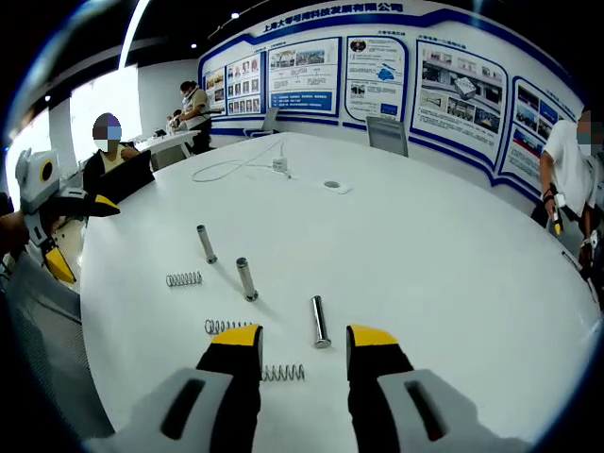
The distance between the lens and the spot at pixel (x=321, y=67) is 1739 millimeters.
The distance from the camera to the spot at pixel (x=276, y=82) exceeds that to the spot at pixel (x=448, y=215) by 1797 millimeters.
In this image, the depth of the spot at pixel (x=275, y=345) is roughly 173 millimeters.
Of the spot at pixel (x=307, y=92) and the spot at pixel (x=315, y=343), the camera is farther from the spot at pixel (x=307, y=92).
